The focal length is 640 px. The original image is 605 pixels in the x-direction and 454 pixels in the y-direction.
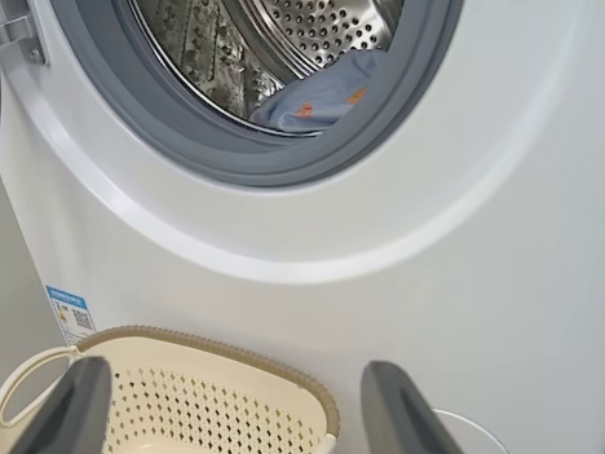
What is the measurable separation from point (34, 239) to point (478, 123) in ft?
1.524

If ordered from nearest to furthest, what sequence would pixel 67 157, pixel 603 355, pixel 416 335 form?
pixel 603 355 < pixel 416 335 < pixel 67 157

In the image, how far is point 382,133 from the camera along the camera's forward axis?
426 mm

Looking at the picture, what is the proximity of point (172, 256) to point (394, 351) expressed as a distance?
0.205 metres

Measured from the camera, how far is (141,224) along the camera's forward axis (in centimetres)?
55.3

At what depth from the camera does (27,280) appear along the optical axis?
37.36 inches

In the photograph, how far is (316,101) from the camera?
546mm

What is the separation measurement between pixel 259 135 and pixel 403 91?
0.533 ft

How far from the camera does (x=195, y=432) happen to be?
618 millimetres

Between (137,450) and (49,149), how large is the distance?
317 millimetres

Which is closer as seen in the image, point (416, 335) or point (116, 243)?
point (416, 335)

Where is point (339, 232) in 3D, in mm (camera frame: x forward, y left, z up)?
(475, -26, -4)

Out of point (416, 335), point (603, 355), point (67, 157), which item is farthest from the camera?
point (67, 157)

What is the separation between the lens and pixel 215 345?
57.1 cm

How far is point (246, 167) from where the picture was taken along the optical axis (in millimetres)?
489

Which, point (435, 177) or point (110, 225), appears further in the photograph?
point (110, 225)

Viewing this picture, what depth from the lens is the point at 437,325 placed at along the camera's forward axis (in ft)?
1.495

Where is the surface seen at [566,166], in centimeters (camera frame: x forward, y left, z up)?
(36.2, -13.9, 3.2)

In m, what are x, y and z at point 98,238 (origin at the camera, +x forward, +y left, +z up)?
(0.587, 0.194, -0.011)

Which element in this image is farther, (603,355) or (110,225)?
(110,225)

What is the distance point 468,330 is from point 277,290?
0.488 feet

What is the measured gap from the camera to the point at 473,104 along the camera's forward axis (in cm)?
38.6

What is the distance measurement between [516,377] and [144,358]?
0.338 meters
